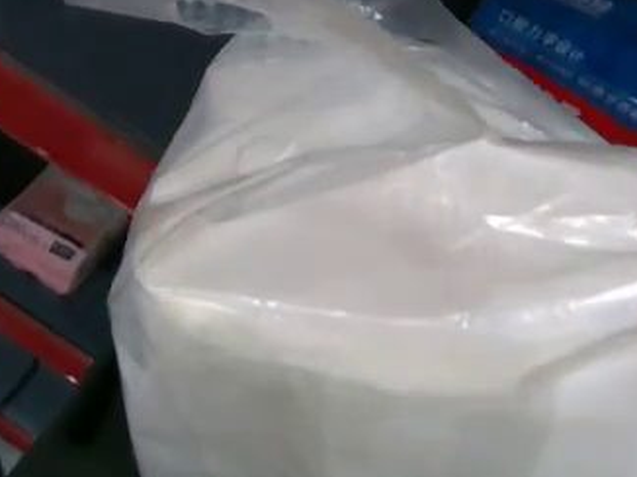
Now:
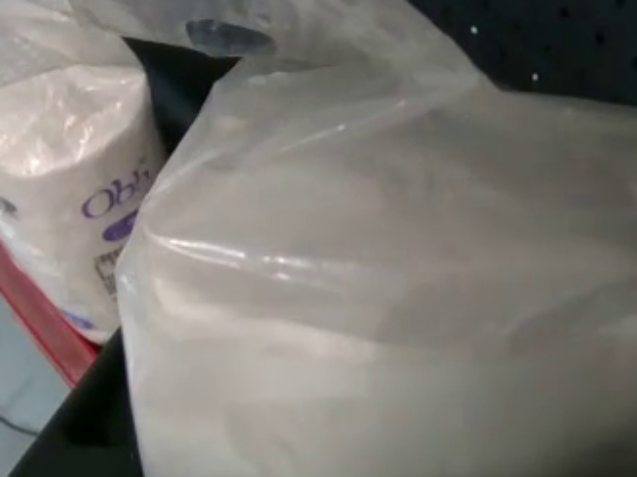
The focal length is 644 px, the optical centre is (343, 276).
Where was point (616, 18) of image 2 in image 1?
out of view
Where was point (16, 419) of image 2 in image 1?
out of view
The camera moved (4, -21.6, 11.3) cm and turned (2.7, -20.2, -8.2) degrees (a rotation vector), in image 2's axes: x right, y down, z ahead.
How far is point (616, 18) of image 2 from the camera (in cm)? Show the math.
Same point in image 1: out of view, so can't triangulate
Estimated depth ≈ 32.1 cm
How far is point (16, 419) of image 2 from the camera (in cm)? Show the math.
Same point in image 1: out of view, so can't triangulate
Estimated depth ≈ 131.6 cm
